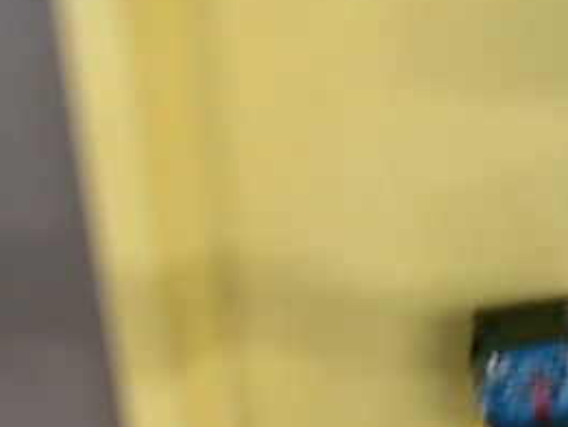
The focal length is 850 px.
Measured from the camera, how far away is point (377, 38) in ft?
0.766

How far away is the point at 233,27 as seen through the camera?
0.238 m

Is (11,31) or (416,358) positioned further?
(416,358)

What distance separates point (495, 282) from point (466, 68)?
0.221 feet

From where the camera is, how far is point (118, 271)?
24.9 cm

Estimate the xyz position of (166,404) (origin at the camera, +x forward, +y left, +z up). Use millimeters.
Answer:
(264, 35, -58)

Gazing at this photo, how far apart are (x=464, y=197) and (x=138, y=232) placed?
0.094m

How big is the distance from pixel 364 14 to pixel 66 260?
11.9cm

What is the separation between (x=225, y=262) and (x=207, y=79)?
0.057m

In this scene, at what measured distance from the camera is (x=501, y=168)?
242 millimetres

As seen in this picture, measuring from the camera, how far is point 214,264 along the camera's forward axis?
26.5 cm

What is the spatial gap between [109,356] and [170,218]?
60 mm

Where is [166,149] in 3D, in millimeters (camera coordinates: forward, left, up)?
(244, 32, 18)

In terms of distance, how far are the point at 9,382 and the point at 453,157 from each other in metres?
0.163

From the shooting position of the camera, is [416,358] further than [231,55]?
Yes

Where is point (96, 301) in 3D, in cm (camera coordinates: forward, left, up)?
(27.5, 5.7, -2.8)

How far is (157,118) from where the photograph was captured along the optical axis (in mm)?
239

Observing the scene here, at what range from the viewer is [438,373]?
0.883 feet

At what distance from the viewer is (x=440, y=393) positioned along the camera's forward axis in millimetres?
272

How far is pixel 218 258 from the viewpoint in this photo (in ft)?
0.867
